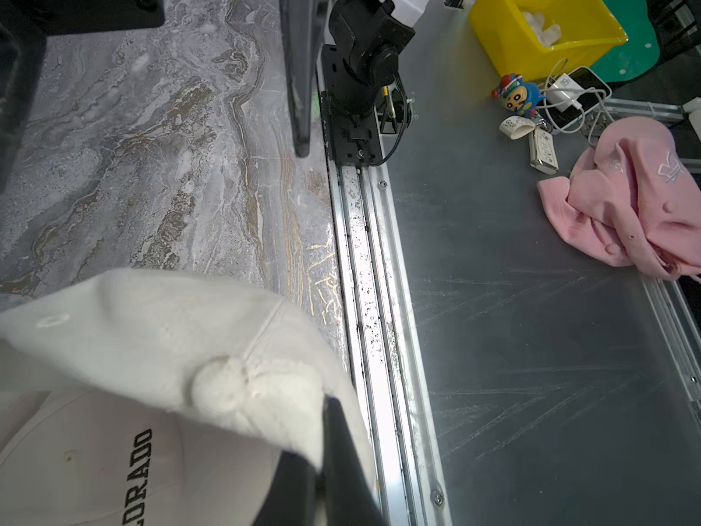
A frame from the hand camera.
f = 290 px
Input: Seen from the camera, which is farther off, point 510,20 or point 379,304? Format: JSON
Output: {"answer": "point 510,20"}
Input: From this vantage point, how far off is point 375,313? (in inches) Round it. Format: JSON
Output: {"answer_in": 15}
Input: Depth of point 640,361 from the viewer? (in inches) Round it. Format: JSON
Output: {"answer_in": 19}
